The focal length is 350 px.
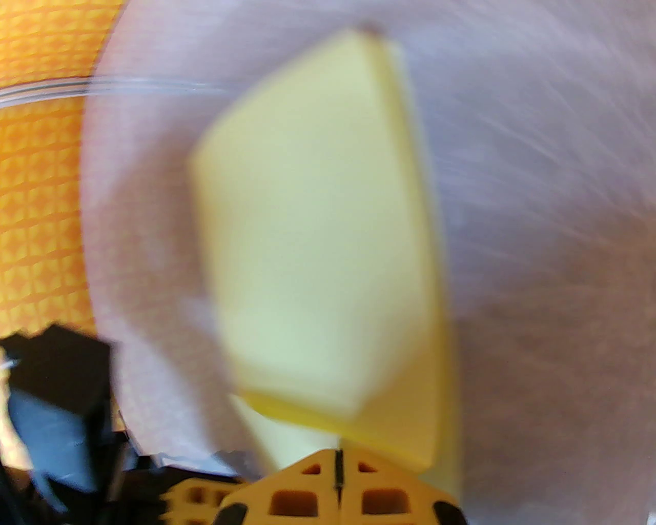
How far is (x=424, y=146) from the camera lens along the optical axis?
0.066 m

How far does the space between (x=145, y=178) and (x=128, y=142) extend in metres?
0.064

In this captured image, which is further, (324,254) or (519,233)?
(324,254)

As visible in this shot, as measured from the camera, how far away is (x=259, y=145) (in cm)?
10.2

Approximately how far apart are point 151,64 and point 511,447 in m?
0.268

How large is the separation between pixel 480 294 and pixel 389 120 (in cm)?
4.2

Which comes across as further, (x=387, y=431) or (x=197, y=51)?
(x=197, y=51)

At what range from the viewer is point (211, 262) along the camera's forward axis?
13.6 centimetres

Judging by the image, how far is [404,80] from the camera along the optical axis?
0.065 metres

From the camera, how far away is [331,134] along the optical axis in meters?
0.082

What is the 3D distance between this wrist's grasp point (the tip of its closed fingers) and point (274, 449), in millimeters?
55

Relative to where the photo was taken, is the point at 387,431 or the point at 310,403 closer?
the point at 387,431

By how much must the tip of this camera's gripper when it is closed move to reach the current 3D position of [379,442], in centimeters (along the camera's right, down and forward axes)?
(1.1, -0.3, 0.0)

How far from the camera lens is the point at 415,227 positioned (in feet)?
0.235

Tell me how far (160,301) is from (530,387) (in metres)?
0.201

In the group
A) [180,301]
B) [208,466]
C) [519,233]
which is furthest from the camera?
[208,466]

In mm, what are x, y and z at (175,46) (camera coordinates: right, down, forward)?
(-90, -134, 141)

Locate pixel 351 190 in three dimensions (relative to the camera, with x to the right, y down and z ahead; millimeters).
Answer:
(4, -22, 81)

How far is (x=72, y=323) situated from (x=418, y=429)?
725 millimetres

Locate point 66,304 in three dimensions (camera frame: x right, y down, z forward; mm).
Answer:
(-544, 45, 529)

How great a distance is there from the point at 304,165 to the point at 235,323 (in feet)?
0.227

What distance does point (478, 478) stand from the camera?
0.069 meters

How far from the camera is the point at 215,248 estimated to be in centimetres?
13.2

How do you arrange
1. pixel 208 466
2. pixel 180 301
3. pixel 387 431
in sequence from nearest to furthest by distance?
pixel 387 431
pixel 180 301
pixel 208 466

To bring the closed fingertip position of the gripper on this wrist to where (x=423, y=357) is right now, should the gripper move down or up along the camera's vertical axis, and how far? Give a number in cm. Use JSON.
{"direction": "up", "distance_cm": 3.2}

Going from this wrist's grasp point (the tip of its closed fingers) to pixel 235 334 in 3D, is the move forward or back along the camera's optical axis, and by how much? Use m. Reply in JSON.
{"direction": "forward", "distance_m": 0.043}

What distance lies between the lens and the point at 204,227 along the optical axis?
0.135 m
